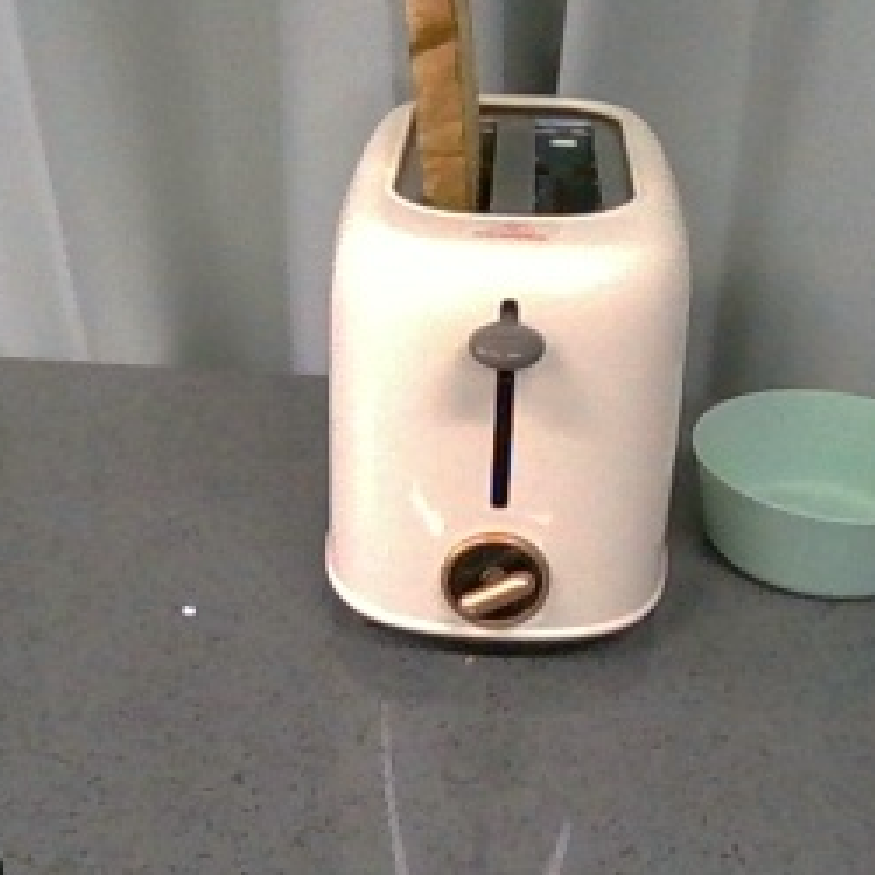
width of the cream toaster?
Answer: 0.124 m
